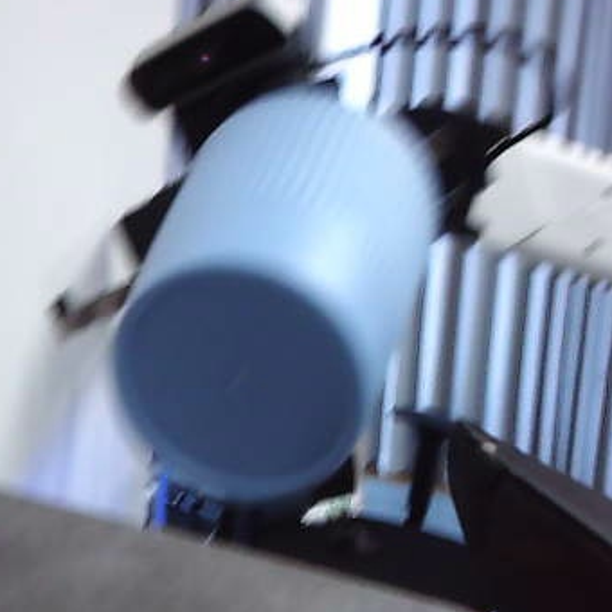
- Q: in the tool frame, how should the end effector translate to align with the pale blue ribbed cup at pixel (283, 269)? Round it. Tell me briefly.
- Roughly 0.02 m to the right and 0.01 m up.
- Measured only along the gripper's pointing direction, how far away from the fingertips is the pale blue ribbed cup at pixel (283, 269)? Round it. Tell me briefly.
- Around 0.06 m to go.
